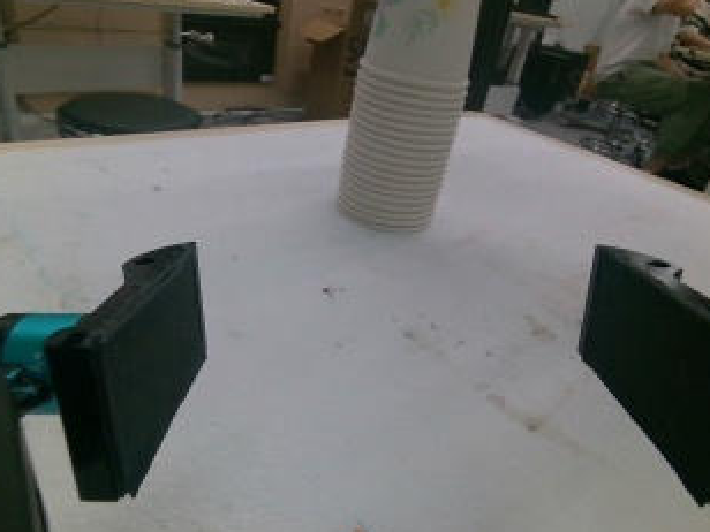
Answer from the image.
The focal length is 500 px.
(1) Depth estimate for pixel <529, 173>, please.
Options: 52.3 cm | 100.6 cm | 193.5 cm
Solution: 52.3 cm
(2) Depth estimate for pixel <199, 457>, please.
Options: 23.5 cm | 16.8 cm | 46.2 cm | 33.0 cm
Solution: 16.8 cm
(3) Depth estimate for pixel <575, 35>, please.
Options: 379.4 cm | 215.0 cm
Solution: 379.4 cm
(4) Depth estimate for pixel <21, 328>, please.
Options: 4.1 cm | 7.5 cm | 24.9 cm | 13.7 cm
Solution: 7.5 cm
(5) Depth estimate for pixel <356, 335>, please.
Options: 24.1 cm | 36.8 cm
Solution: 24.1 cm
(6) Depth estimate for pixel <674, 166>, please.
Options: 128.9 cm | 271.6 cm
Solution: 271.6 cm
